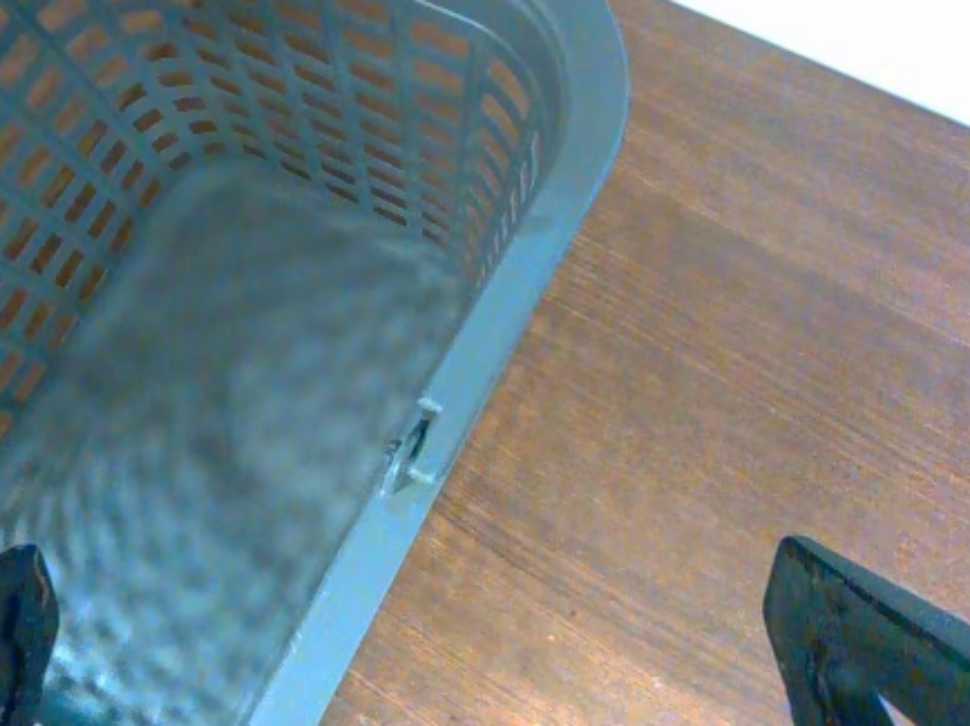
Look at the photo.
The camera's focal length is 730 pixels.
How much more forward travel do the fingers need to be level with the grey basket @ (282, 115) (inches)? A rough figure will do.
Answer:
14 inches
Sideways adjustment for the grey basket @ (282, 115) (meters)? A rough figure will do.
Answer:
left 0.08 meters
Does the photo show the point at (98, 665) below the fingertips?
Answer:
yes
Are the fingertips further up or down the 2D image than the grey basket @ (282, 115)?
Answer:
down
